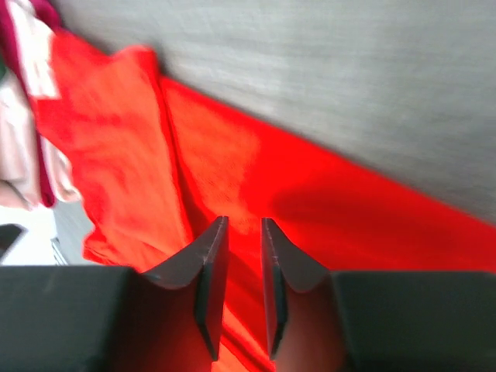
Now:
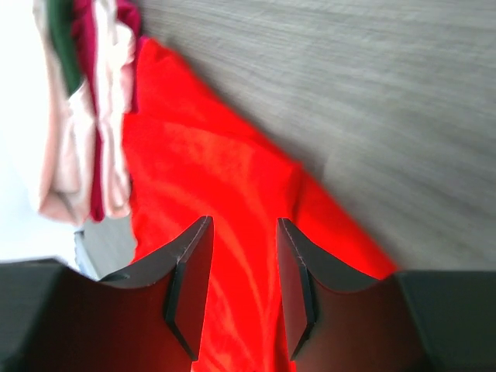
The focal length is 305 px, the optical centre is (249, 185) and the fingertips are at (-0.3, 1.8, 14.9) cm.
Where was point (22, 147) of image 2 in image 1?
out of view
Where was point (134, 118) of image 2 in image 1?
[50, 102]
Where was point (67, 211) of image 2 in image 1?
[19, 198]
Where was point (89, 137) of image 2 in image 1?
[27, 128]
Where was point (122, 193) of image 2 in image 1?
[69, 178]
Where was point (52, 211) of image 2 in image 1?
[2, 200]
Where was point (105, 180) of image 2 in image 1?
[50, 167]
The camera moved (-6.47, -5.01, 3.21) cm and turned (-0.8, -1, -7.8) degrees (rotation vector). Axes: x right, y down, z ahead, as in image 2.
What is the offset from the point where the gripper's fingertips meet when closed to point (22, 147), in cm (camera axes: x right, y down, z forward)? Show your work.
Same point in image 1: out of view, so can't triangulate
Depth by eye ≈ 28.2 cm
Right of the camera ≈ -21.3 cm
Down from the camera ≈ -3.6 cm
From the fingertips = (right, down, depth) − fingertips = (-21.3, -3.6, 28.2) − (-0.3, 1.8, 14.9) = (-21.0, -5.4, 13.3) cm
If I closed now, would that point be between the fingertips? no
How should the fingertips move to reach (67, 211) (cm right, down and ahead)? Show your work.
Same point in image 1: (19, 198)
Lens distortion: small
Without the rotation = (19, 198) rotated by (0.8, 1, 7.8) degrees = (28, 163)
Shift in y = 163 − 211 = -48 px
Pixels from centre = 163 − 185 = -22 px
Depth = (focal length × move down − pixels from centre × move ahead) ÷ shift = (305 × (-5.01) − (-22) × 3.21) ÷ (-48) = (-1528.05 − (-70.62)) ÷ (-48) = -1457.43 ÷ (-48) = 30.4 cm
Right of the camera ≈ -18.3 cm
Down from the camera ≈ 2.6 cm
From the fingertips = (right, down, depth) − fingertips = (-18.3, 2.6, 30.4) − (-0.3, 1.8, 14.9) = (-18.0, 0.8, 15.5) cm
If I closed now, would that point be between the fingertips? no
